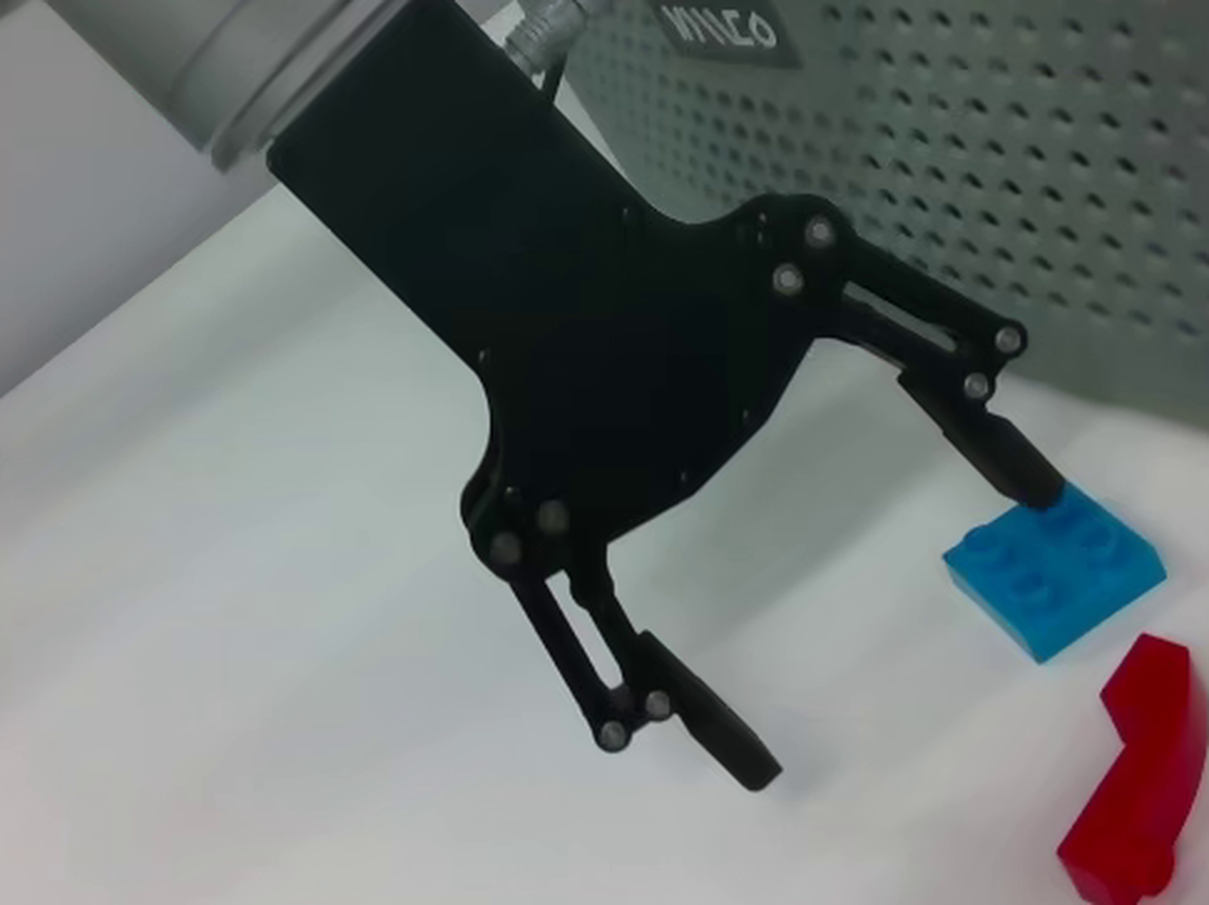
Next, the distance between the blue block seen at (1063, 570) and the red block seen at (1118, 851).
6.5 centimeters

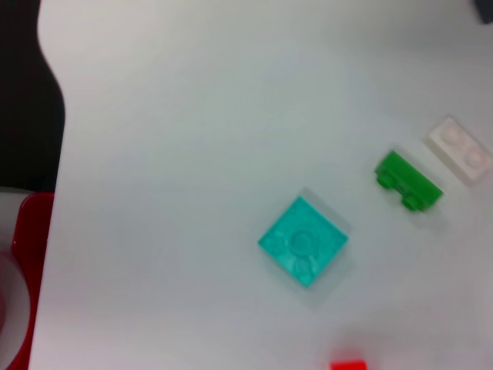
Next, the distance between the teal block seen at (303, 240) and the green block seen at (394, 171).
5.6 centimeters

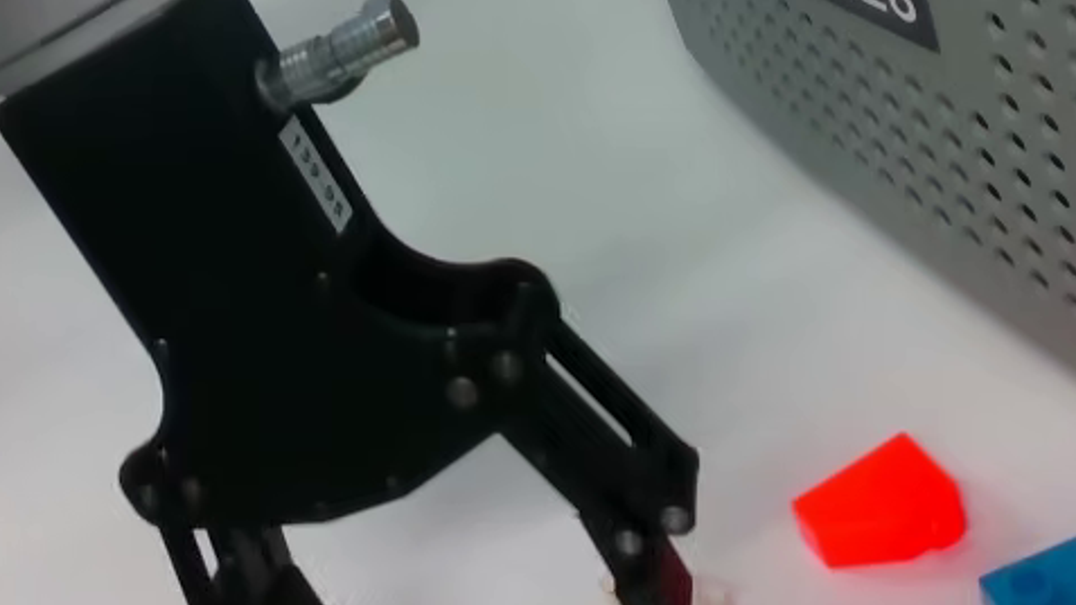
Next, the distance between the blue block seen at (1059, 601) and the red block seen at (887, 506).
3.8 centimeters

